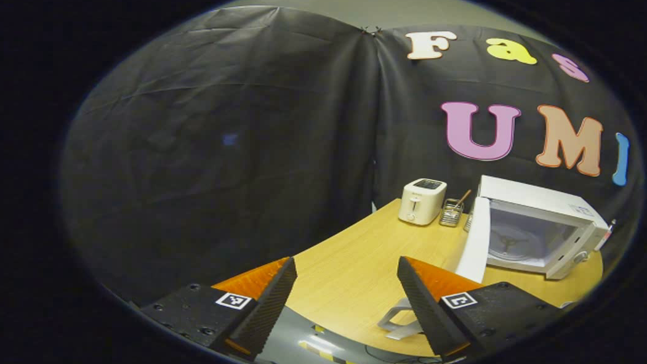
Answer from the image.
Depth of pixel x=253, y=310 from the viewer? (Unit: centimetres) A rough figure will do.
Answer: About 7 cm
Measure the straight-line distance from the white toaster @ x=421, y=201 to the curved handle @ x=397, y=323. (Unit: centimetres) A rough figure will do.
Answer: About 43 cm
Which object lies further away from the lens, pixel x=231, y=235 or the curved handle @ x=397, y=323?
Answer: Pixel x=231, y=235
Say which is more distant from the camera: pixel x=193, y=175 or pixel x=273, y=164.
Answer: Pixel x=273, y=164
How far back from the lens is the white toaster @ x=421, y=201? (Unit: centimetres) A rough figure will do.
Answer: About 56 cm
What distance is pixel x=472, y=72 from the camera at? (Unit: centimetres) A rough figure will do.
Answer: About 47 cm
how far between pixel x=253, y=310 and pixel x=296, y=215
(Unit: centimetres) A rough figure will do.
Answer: About 63 cm
